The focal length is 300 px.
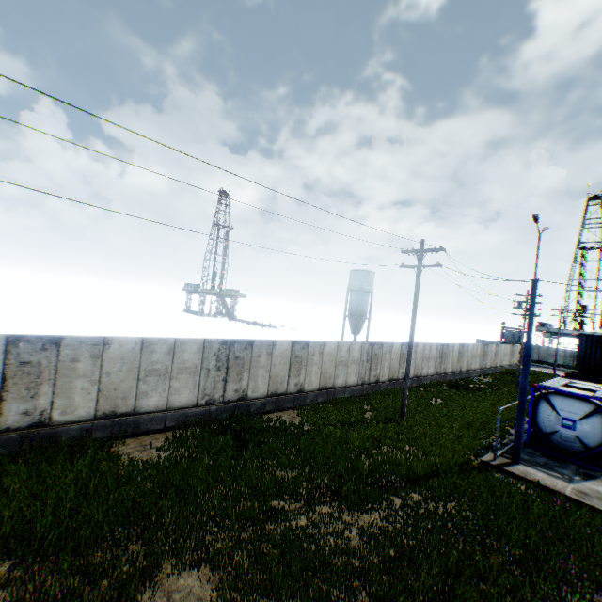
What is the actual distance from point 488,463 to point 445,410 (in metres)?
6.22

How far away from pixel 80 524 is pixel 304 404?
11.4m

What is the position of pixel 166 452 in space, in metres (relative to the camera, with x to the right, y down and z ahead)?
(-4.54, 5.11, 10.12)

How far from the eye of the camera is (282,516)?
8.09 m

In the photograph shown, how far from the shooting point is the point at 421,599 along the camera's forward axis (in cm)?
554

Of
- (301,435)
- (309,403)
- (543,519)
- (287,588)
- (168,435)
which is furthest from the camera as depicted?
(309,403)

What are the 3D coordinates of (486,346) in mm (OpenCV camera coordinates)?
(22103, 5428, 35812)

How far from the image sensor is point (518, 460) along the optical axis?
1257cm

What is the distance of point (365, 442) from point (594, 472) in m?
9.72

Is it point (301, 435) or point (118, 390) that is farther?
point (301, 435)

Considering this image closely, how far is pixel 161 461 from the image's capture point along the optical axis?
32.9 ft

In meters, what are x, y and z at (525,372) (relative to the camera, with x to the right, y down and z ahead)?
(9.43, 2.98, 12.65)

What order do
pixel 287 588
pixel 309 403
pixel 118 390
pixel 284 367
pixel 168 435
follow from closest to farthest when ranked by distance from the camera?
pixel 287 588 < pixel 118 390 < pixel 168 435 < pixel 284 367 < pixel 309 403

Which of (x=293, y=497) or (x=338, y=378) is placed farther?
(x=338, y=378)

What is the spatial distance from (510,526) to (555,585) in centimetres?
184

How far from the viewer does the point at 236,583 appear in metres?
5.84

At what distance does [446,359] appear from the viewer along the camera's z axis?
28.8 metres

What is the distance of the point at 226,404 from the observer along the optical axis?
13812 mm

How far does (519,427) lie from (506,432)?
4.80m

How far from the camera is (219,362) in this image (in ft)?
44.3

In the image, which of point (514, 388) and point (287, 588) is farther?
point (514, 388)

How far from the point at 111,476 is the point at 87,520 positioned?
168cm

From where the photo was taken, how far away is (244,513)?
7.75 metres
